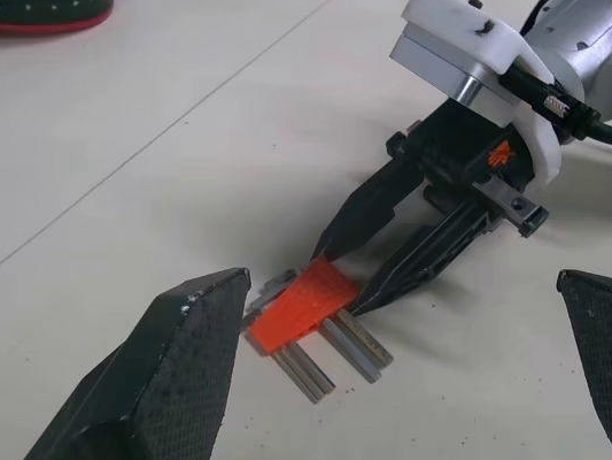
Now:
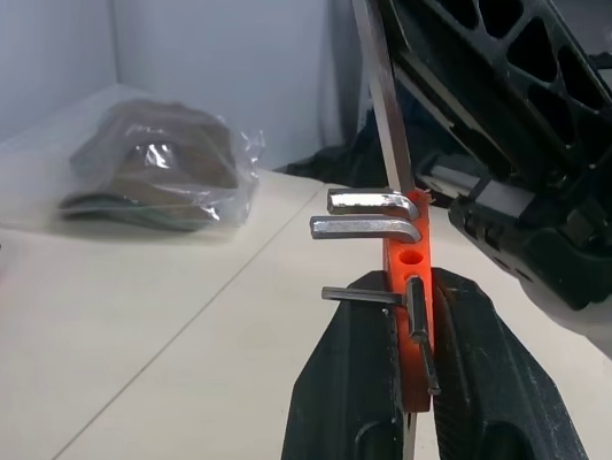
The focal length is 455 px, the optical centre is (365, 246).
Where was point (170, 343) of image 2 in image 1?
[261, 58]
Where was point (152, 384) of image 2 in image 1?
[248, 84]
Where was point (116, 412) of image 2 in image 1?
[220, 101]
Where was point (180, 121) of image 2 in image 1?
out of view
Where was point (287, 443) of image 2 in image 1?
on the gripper
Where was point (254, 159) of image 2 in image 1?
out of view
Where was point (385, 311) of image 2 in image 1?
on the gripper
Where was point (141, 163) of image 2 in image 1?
out of view
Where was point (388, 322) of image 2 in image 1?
on the gripper
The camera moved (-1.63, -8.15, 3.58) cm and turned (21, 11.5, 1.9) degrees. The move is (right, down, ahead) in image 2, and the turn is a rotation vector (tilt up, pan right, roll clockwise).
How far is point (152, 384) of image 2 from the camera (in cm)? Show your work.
Match in image 1: (248, 84)
Lens distortion: small
Without the rotation = (248, 84) rotated by (-21, -11.5, -1.9) degrees = (151, 258)
Shift in y = 258 - 384 = -126 px
Pixels from centre = 258 - 246 = 12 px
Depth = (focal length · move down - pixels from centre · move ahead) / shift = (455 · (-8.15) - 12 · 3.58) / (-126) = (-3708.25 - 42.96) / (-126) = -3751.21 / (-126) = 29.8 cm
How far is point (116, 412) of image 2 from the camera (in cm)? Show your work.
Match in image 1: (220, 101)
Lens distortion: small
Without the rotation = (220, 101) rotated by (-21, -11.5, -1.9) degrees = (118, 275)
Shift in y = 275 - 412 = -137 px
Pixels from centre = 275 - 246 = 29 px
Depth = (focal length · move down - pixels from centre · move ahead) / shift = (455 · (-8.15) - 29 · 3.58) / (-137) = (-3708.25 - 103.82) / (-137) = -3812.07 / (-137) = 27.8 cm
